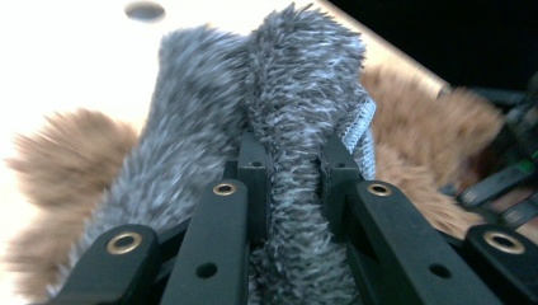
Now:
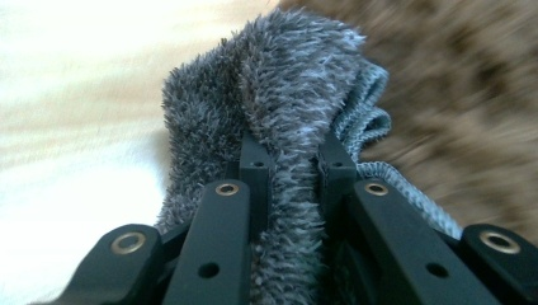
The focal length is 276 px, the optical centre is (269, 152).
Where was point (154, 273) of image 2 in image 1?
on the gripper
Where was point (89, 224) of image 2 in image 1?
out of view
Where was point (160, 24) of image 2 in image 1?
[21, 190]
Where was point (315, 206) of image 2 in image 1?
moved
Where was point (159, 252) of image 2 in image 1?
on the gripper
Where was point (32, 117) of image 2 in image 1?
out of view
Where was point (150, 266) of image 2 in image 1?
on the gripper
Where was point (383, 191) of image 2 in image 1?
on the gripper
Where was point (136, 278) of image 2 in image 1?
on the gripper
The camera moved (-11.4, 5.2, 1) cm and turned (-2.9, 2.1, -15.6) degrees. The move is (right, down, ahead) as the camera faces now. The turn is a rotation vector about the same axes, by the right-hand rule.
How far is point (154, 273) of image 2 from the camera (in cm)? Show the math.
Same point in image 1: it moves with the camera, so can't triangulate
Estimated depth ≈ 5.8 cm
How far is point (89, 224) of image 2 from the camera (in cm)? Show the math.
Same point in image 1: out of view, so can't triangulate
Estimated depth ≈ 12.2 cm
